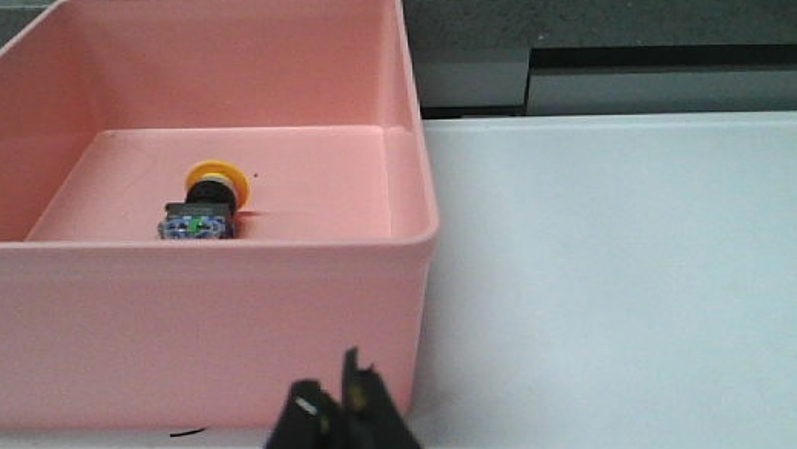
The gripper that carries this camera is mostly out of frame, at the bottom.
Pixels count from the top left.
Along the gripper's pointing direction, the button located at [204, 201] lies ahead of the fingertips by 311 millimeters.
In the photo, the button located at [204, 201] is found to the left of the gripper.
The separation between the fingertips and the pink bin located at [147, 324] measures 183 millimeters.
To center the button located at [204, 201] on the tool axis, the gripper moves 74 millimeters to the left and 66 millimeters down.
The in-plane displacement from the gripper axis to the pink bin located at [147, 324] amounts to 71 millimeters to the left and 63 millimeters down.
